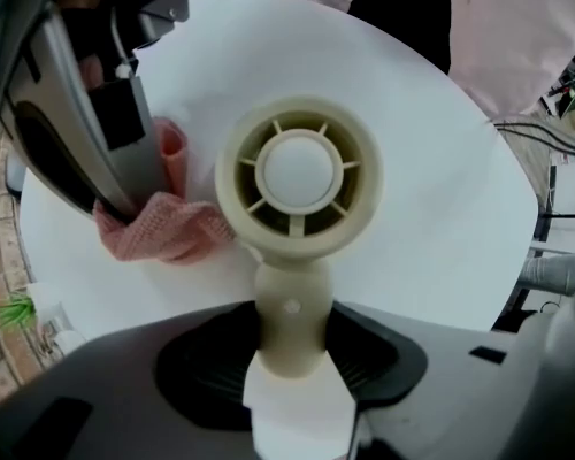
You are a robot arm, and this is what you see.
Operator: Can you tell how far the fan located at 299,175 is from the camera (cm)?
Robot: 6.7cm
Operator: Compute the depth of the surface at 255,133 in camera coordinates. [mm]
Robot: 68mm
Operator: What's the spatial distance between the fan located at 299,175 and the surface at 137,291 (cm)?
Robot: 16.7cm
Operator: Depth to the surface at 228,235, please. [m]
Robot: 0.104m
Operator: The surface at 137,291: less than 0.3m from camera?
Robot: yes
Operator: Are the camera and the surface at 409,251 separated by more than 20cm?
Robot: no
